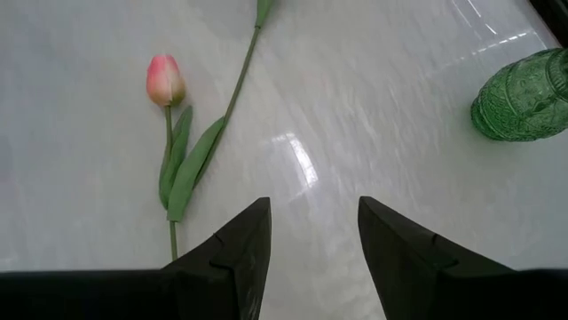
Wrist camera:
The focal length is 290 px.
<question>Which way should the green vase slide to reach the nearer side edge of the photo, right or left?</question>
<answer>right</answer>
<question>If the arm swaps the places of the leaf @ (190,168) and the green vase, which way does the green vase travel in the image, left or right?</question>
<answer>left</answer>
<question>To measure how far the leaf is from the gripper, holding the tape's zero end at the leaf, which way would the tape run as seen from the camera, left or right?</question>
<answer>right</answer>
